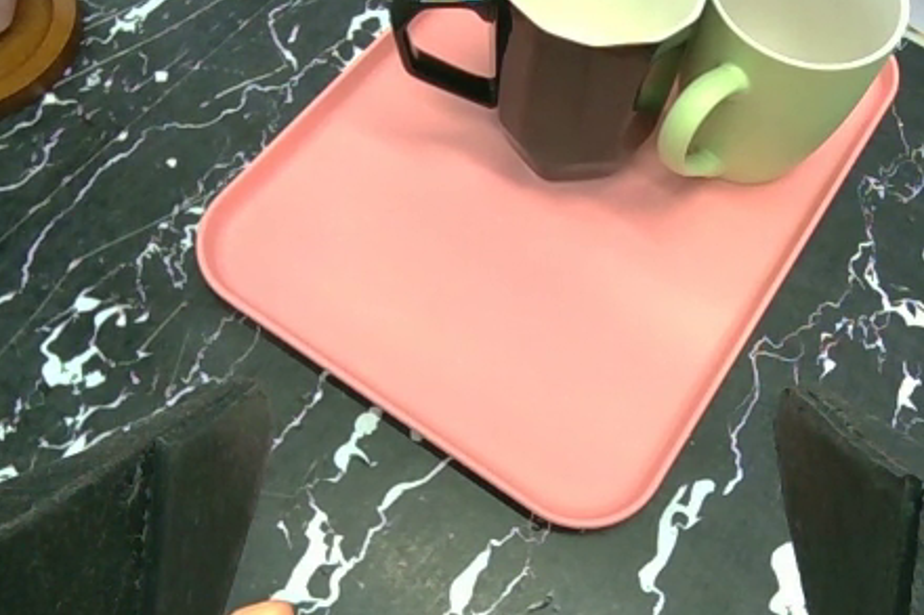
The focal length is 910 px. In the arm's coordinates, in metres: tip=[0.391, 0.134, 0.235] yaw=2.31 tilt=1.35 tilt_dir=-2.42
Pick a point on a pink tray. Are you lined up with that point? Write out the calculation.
Pink tray: pixel (534, 309)
Where the gripper would land, going straight down: (480, 606)
Error right in the image ≈ 0.019 m
Error up in the image ≈ 0.122 m
Image right, in the arm's axes = (cos(yaw), sin(yaw)) = (cos(2.31), sin(2.31)) = (-0.674, 0.739)
Image up, in the arm's axes = (-sin(yaw), cos(yaw)) = (-0.739, -0.674)
Move = error right * image right + error up * image up = 0.019 * (-0.674, 0.739) + 0.122 * (-0.739, -0.674) = (-0.103, -0.068) m
Goal = tip + move = (0.391, 0.134) + (-0.103, -0.068) = (0.288, 0.066) m
Distance to move = sqrt((-0.103)^2 + (-0.068)^2) = 0.123 m
Lined up (within 0.02 m)? 0.123 >= 0.02, so no
